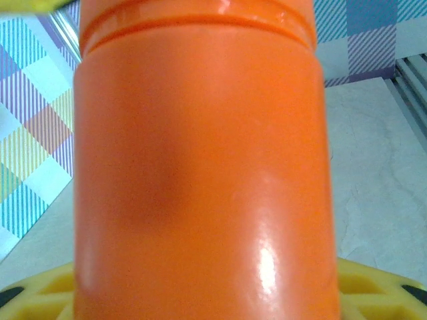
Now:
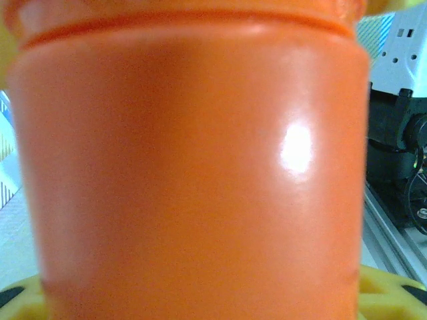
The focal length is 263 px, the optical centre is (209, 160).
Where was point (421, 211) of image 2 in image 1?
out of view
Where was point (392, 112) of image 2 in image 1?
out of view
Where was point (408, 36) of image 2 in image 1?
out of view
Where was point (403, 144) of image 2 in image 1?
out of view
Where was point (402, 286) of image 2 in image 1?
on the gripper
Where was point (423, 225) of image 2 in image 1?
out of view
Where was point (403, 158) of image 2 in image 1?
out of view
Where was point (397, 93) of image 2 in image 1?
out of view
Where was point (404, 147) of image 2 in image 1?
out of view
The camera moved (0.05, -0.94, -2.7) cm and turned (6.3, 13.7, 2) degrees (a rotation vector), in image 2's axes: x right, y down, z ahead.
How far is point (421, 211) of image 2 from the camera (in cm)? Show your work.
Match in image 1: out of view, so can't triangulate
Estimated depth ≈ 33.8 cm
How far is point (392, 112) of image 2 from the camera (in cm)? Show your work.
Match in image 1: out of view, so can't triangulate
Estimated depth ≈ 31.8 cm
